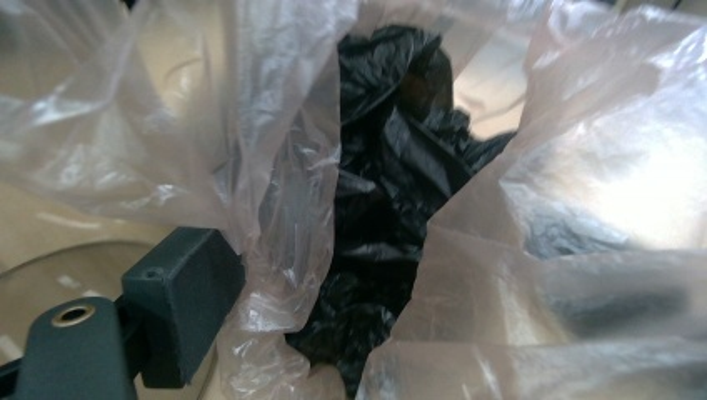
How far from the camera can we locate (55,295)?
0.193 metres

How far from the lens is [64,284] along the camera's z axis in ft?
0.651

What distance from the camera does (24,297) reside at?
19.2cm

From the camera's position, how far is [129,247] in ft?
0.710

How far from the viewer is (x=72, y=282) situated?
0.653 feet

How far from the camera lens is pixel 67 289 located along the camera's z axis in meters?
0.196

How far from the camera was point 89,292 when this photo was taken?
19.5 centimetres

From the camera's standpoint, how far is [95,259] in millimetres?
210

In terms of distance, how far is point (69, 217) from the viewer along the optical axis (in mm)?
234
